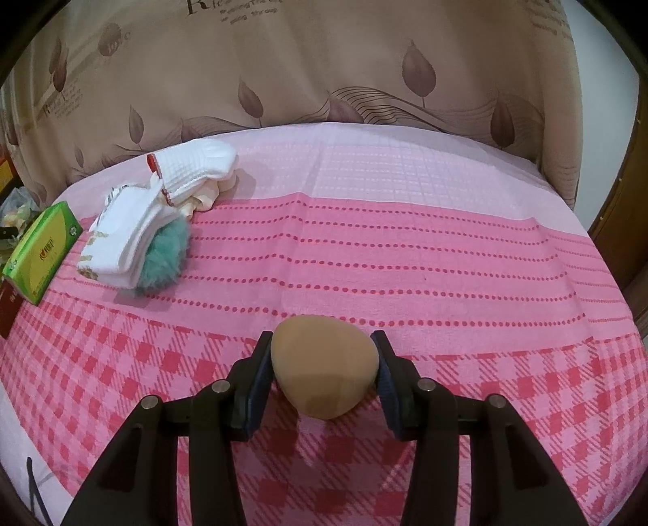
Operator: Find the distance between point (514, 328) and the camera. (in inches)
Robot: 4.7
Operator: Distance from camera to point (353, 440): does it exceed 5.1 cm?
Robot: Yes.
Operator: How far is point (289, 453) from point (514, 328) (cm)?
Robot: 14.4
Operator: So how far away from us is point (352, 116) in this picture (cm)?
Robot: 32.6
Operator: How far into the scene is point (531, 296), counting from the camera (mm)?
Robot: 132
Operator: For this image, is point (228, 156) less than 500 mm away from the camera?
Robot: Yes.
